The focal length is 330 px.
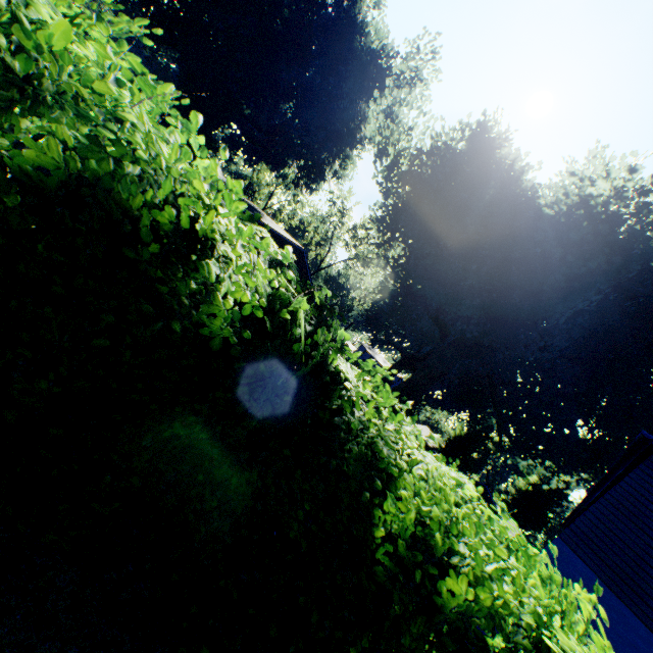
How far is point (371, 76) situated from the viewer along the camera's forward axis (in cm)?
2531

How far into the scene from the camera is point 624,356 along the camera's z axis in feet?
46.8

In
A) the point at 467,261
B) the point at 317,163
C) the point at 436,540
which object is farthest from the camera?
the point at 317,163

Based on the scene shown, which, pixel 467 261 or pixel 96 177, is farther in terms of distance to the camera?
pixel 467 261

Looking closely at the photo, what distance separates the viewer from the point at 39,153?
1.04 metres

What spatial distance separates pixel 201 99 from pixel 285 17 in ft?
32.4

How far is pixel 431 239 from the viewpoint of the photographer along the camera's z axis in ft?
59.2

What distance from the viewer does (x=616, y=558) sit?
7.60 meters

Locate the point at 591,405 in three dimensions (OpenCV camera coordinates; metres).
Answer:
(13.34, 3.98, 16.45)

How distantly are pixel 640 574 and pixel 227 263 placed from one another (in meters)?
11.1

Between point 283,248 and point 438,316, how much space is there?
46.9 feet

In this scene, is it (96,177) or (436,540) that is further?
(436,540)

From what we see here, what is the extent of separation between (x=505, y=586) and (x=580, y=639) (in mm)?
819

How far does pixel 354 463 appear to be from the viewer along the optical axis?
6.42 feet

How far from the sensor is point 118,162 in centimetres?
116

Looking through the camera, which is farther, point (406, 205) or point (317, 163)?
point (317, 163)

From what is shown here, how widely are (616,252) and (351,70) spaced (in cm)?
2331

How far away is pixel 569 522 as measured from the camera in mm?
20797

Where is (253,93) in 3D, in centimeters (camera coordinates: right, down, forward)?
(-664, -2123, 2973)

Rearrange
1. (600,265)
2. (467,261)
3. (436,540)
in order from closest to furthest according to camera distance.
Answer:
(436,540), (600,265), (467,261)

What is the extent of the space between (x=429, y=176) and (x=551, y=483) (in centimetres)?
2463

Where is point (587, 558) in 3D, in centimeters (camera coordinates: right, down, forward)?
(623, 555, 780)

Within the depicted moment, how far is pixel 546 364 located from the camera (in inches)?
672
